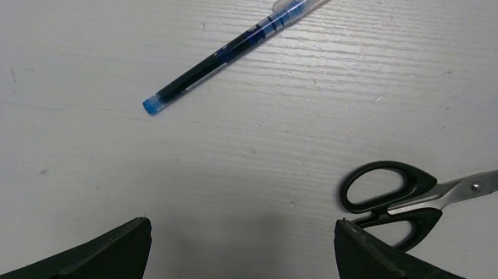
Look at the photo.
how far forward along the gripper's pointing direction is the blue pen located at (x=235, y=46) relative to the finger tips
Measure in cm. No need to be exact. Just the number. 11
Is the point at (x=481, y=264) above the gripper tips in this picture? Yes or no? No
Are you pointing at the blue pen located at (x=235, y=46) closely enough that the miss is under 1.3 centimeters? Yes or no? No
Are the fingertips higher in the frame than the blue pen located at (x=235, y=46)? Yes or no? No
